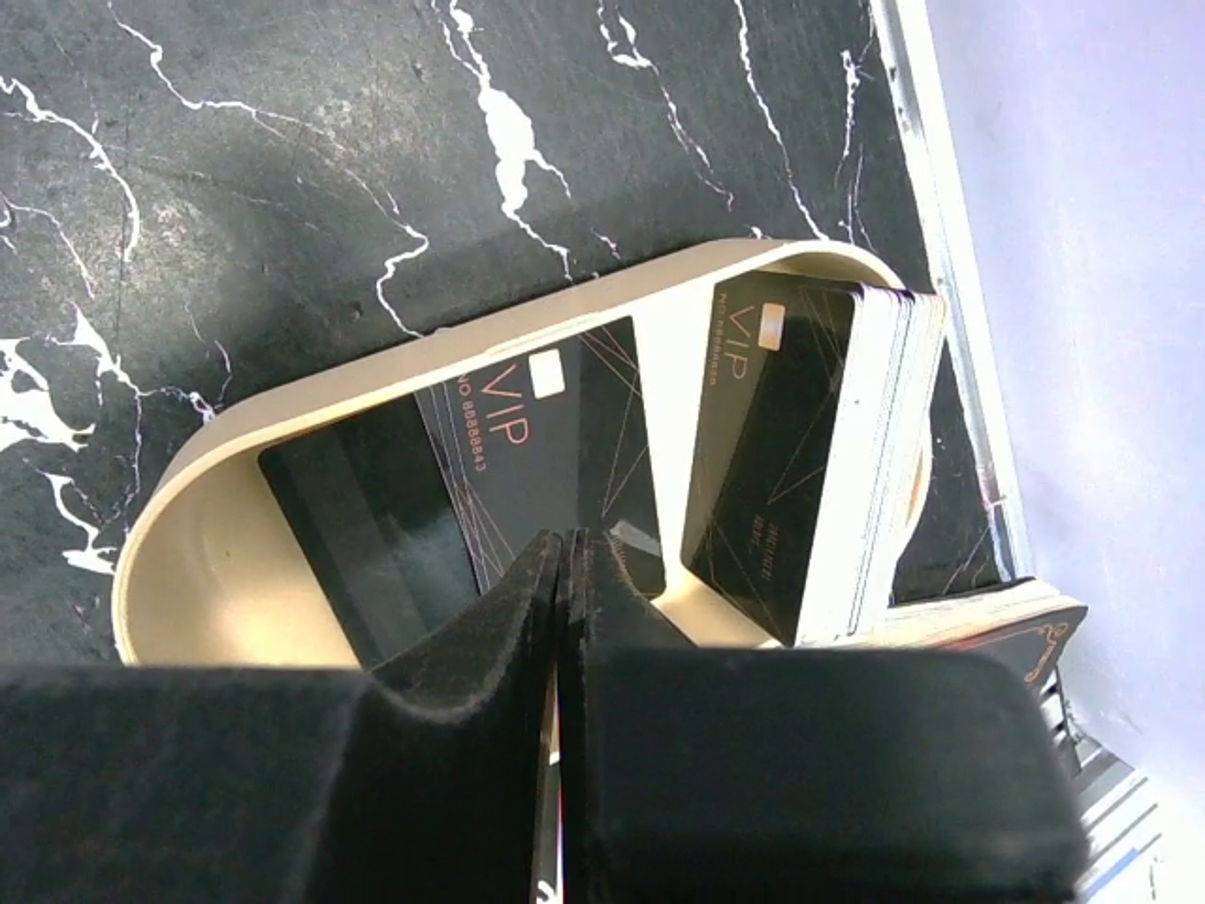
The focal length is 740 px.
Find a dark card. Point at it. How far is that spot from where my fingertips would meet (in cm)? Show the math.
Where the fingertips would meet: pixel (563, 542), depth ~ 14.9 cm
Dark card: pixel (780, 324), depth ~ 17.8 cm
Ahead = object depth - fingertip depth = 17.8 - 14.9 = 2.9 cm
Right of the fingertips ~ 5.1 cm
Down from the fingertips ~ -4.9 cm
Distance = sqrt(ahead**2 + right**2 + down**2) = sqrt(2.9**2 + 5.1**2 + (-4.9)**2) = 7.6 cm
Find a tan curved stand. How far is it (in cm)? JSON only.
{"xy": [215, 584], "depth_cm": 17.2}
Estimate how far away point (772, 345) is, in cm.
18.1
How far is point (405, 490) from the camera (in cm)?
18.1
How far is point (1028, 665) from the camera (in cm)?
29.4
